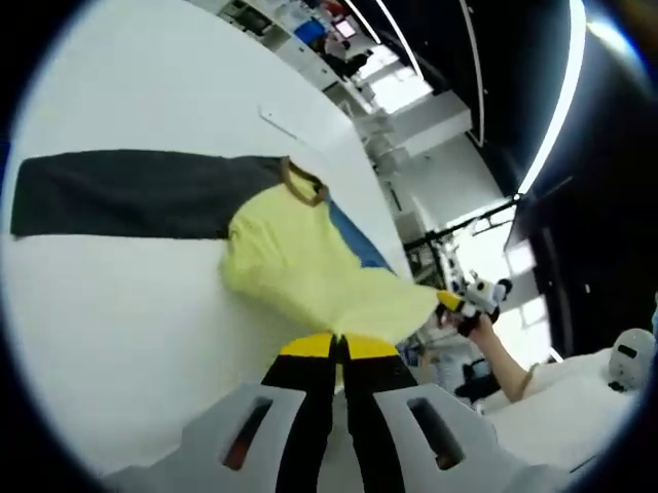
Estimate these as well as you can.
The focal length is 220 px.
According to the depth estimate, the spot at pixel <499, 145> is 322.4 cm from the camera.
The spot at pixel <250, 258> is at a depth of 26.0 cm.
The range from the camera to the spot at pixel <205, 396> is 14.4 cm.
